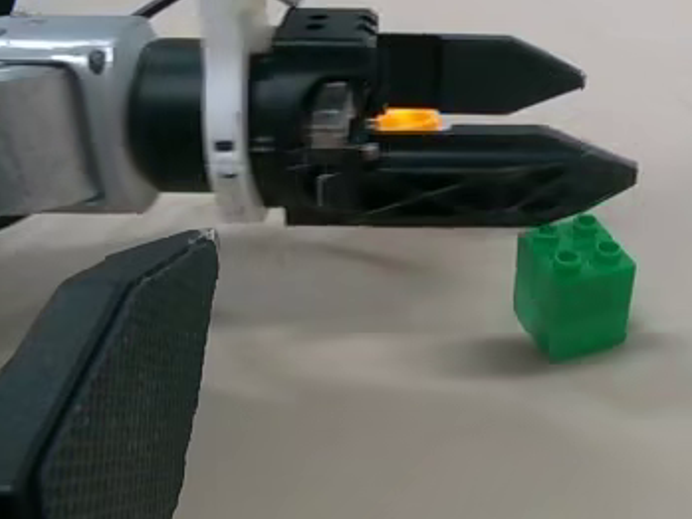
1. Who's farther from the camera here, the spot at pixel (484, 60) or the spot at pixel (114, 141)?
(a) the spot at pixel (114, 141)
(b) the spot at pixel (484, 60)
b
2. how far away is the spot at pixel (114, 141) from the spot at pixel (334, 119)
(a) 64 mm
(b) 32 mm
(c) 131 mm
a
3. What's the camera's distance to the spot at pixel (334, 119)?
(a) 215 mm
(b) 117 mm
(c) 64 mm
a
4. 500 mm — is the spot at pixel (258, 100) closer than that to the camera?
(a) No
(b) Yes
b
